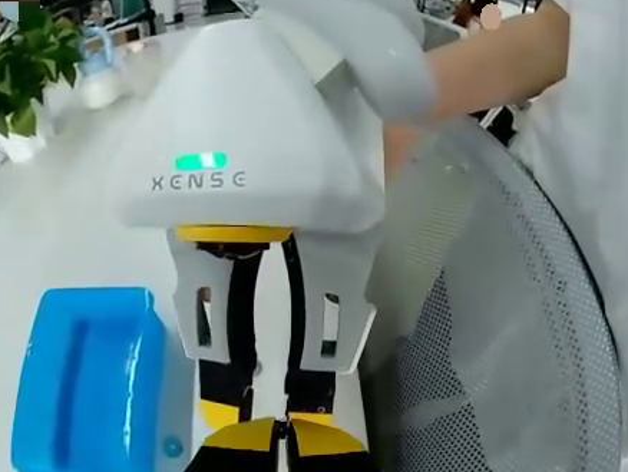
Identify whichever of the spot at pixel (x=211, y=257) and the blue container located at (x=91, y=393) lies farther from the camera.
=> the blue container located at (x=91, y=393)
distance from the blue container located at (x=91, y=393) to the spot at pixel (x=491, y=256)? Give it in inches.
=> roughly 14.2 in
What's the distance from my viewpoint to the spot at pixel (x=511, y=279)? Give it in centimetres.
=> roughly 19.7 cm
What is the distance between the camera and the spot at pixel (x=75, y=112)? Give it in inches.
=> roughly 21.7 in
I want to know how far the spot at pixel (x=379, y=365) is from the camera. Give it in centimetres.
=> roughly 25.5 cm
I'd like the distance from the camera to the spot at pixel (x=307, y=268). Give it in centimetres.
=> roughly 11.5 cm
